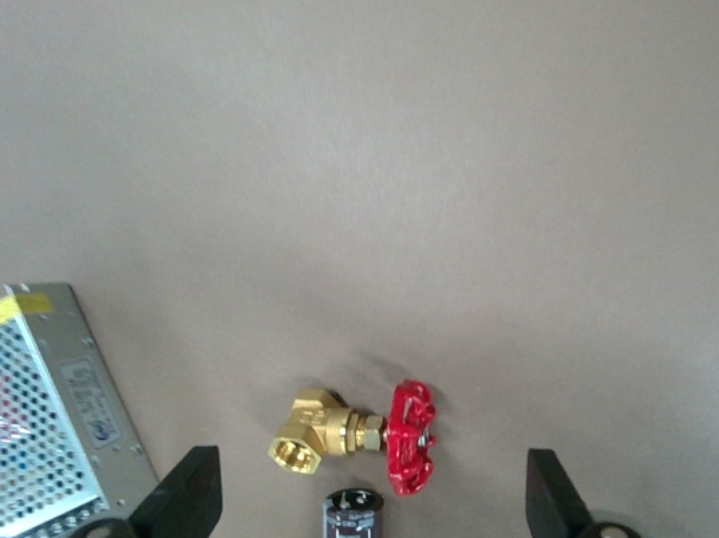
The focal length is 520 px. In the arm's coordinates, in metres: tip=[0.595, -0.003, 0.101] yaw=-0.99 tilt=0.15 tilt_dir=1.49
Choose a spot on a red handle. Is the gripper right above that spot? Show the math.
Red handle: pixel (411, 414)
Spot straight below the gripper: (398, 425)
Offset right in the picture: about 0.005 m
Offset up in the picture: about 0.002 m
Picture right, in the arm's axes = (cos(yaw), sin(yaw)) = (cos(-0.99), sin(-0.99)) = (0.549, -0.836)
Picture up, in the arm's axes = (-sin(yaw), cos(yaw)) = (0.836, 0.549)
Move = offset right * picture right + offset up * picture up = 0.005 * (0.549, -0.836) + 0.002 * (0.836, 0.549) = (0.004, -0.003) m
Target = tip + move = (0.595, -0.003) + (0.004, -0.003) = (0.599, -0.006) m
Distance to move = sqrt(0.004^2 + (-0.003)^2) = 0.005 m
Lined up (within 0.02 m)? 0.005 < 0.02, so yes
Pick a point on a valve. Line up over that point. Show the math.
Valve: pixel (323, 427)
Spot straight below the gripper: (398, 425)
Offset right in the picture: about -0.038 m
Offset up in the picture: about -0.006 m
Picture right, in the arm's axes = (cos(yaw), sin(yaw)) = (cos(-0.99), sin(-0.99)) = (0.549, -0.836)
Picture up, in the arm's axes = (-sin(yaw), cos(yaw)) = (0.836, 0.549)
Move = offset right * picture right + offset up * picture up = -0.038 * (0.549, -0.836) + (-0.006) * (0.836, 0.549) = (-0.026, 0.028) m
Target = tip + move = (0.595, -0.003) + (-0.026, 0.028) = (0.569, 0.025) m
Distance to move = sqrt((-0.026)^2 + 0.028^2) = 0.038 m
Lined up already (within 0.02 m)? 0.038 >= 0.02, so no
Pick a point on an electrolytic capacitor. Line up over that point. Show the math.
Electrolytic capacitor: pixel (352, 509)
Spot straight below the gripper: (398, 425)
Offset right in the picture: about -0.028 m
Offset up in the picture: about -0.050 m
Picture right, in the arm's axes = (cos(yaw), sin(yaw)) = (cos(-0.99), sin(-0.99)) = (0.549, -0.836)
Picture up, in the arm's axes = (-sin(yaw), cos(yaw)) = (0.836, 0.549)
Move = offset right * picture right + offset up * picture up = -0.028 * (0.549, -0.836) + (-0.050) * (0.836, 0.549) = (-0.057, -0.004) m
Target = tip + move = (0.595, -0.003) + (-0.057, -0.004) = (0.538, -0.007) m
Distance to move = sqrt((-0.057)^2 + (-0.004)^2) = 0.057 m
Lined up already (within 0.02 m)? 0.057 >= 0.02, so no
